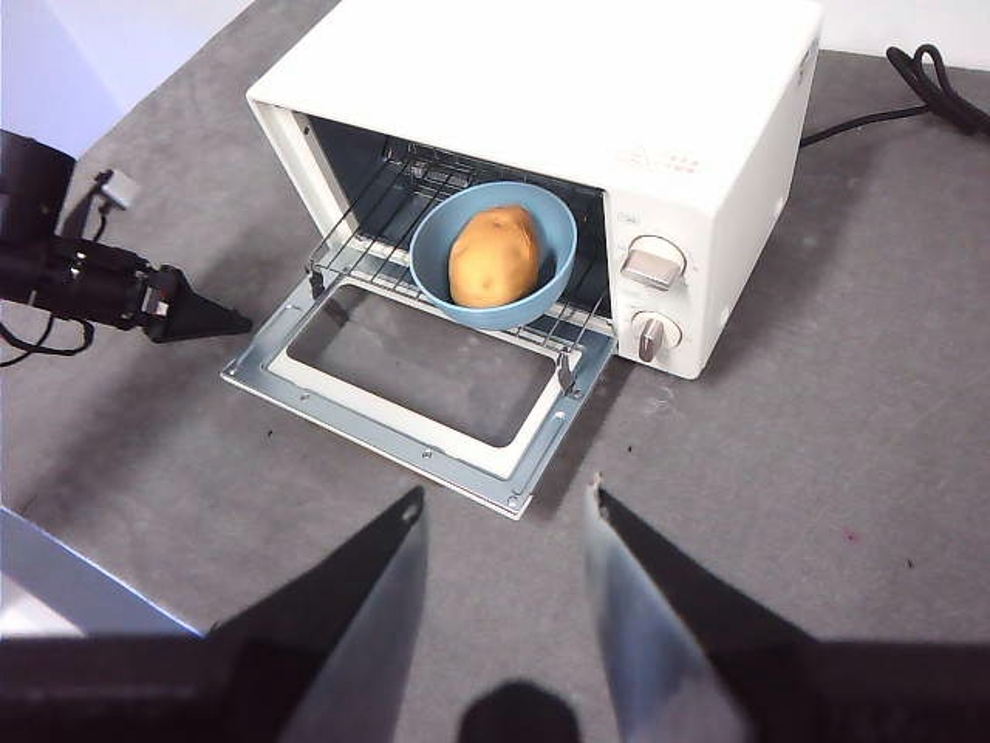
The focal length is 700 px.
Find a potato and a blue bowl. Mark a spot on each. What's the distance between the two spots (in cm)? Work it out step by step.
Potato: at (495, 257), depth ~ 47.3 cm
Blue bowl: at (438, 248), depth ~ 51.4 cm
Difference across the image ~ 4.5 cm
Depth difference = 51.4 - 47.3 = 4.1 cm
Total distance = sqrt(difference across the image**2 + depth difference**2) = sqrt(4.5**2 + 4.1**2) = 6.1 cm
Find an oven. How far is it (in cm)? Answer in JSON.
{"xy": [621, 78], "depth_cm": 44.8}
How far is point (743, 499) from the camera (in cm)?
49.4
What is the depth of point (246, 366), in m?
0.609
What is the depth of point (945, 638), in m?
0.425
